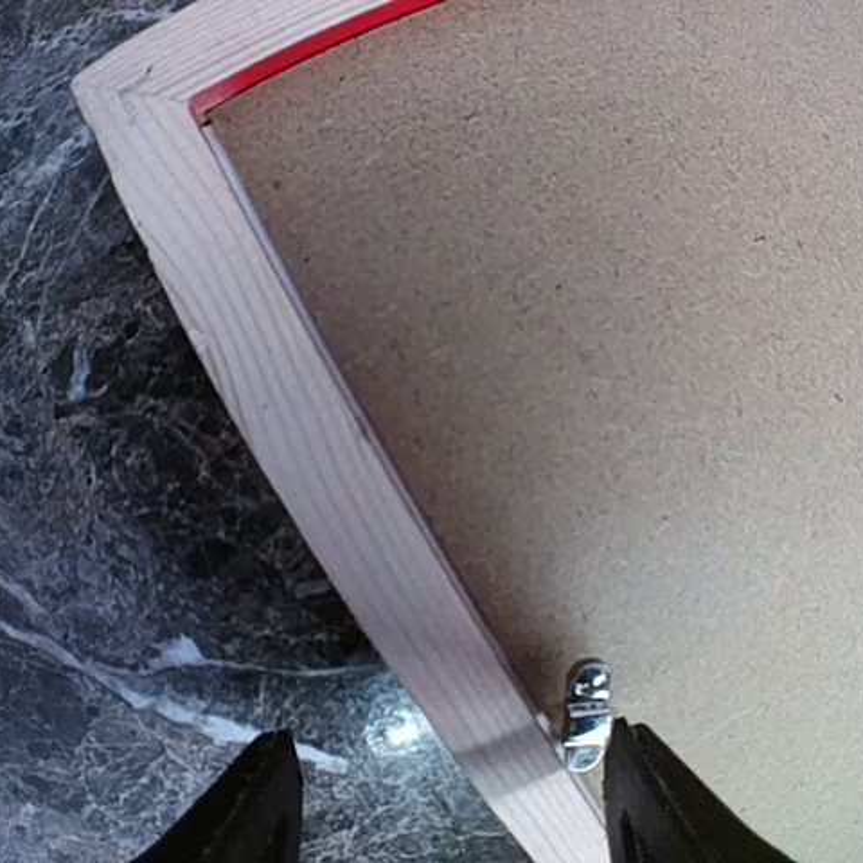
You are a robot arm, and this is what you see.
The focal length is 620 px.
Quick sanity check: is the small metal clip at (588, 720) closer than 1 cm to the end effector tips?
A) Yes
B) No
B) No
